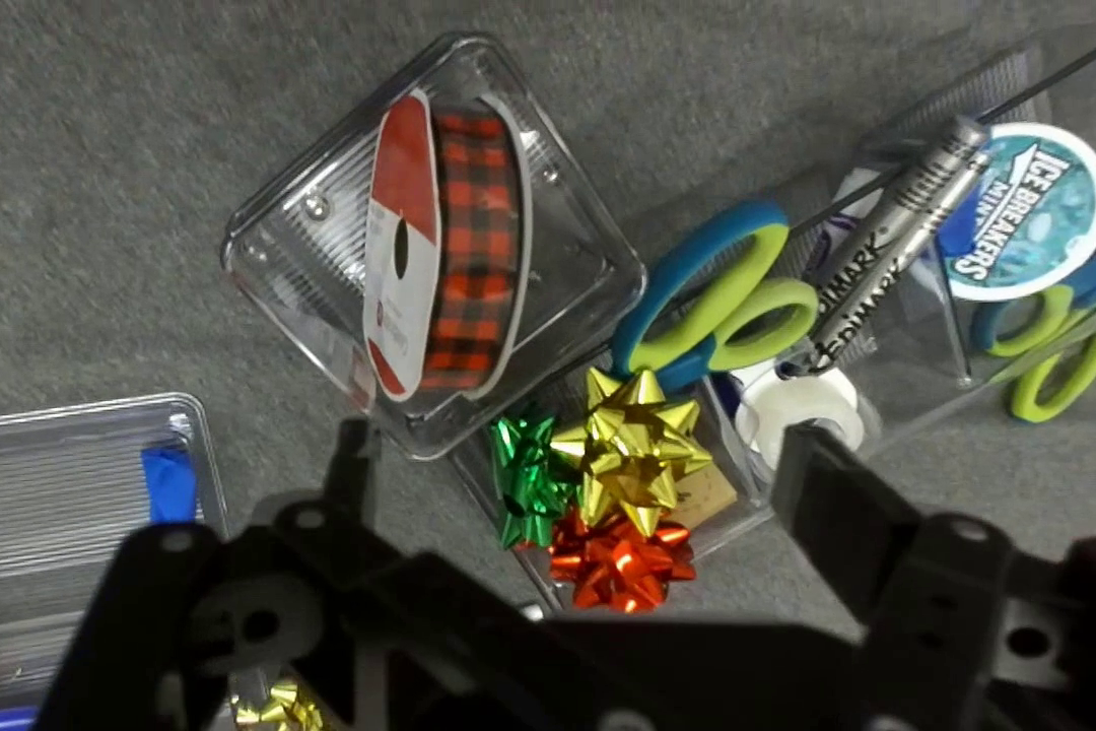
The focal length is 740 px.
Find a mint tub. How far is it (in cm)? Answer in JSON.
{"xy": [1025, 208], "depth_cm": 32.2}
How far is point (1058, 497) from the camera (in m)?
0.473
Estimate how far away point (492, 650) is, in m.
0.082
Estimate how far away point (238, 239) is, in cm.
22.7
